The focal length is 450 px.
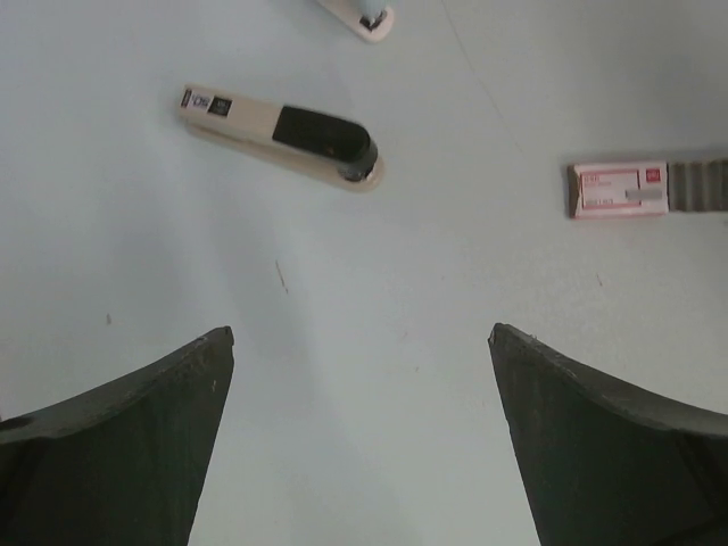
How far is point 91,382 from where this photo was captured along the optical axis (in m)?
0.340

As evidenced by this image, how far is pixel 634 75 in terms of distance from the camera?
13.12 inches

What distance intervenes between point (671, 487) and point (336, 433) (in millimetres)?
295

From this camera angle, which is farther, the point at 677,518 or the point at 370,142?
the point at 370,142

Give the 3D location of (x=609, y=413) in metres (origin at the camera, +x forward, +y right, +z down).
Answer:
(0.080, 0.044, 0.025)

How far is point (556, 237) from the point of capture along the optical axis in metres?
0.334

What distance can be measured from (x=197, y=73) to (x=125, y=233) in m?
0.136

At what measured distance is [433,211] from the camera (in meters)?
0.336

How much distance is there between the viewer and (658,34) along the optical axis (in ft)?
1.093

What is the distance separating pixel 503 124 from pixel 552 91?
0.045 m

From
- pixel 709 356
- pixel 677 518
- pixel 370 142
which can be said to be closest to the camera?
pixel 677 518

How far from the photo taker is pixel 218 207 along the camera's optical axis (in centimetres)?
34.1

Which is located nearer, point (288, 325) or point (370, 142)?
point (370, 142)

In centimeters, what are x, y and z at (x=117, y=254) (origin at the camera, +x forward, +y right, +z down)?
(34.2, -19.4, -1.7)

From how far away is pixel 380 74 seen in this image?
0.339 meters

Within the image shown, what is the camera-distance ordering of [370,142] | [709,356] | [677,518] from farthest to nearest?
[709,356] > [370,142] > [677,518]

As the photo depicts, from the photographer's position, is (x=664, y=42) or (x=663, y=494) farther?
(x=664, y=42)

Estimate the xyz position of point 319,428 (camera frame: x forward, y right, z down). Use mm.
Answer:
(336, -37, 115)

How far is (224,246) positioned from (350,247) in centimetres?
9.7

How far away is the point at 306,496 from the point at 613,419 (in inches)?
12.12

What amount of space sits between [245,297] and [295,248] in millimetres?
53

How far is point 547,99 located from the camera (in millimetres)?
335

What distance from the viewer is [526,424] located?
0.119m
